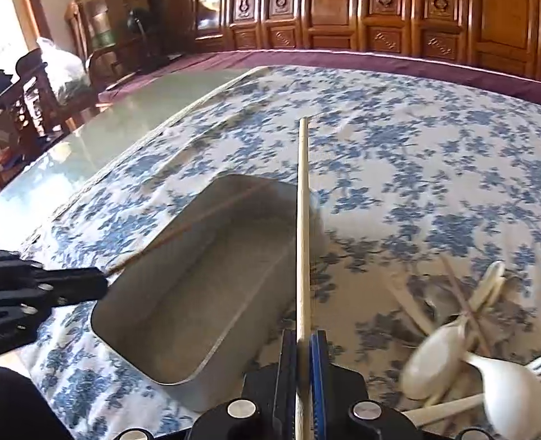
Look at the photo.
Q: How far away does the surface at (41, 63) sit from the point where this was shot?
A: 106.9 centimeters
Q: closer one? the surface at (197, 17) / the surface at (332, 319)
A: the surface at (332, 319)
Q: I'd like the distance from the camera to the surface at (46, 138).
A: 123.9 centimeters
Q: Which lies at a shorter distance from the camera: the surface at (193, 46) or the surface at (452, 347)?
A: the surface at (452, 347)
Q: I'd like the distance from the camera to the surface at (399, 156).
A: 41.9 centimeters
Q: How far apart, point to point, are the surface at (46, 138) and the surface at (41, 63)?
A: 32.8 centimeters
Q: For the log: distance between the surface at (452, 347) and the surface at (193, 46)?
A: 200.1 centimeters
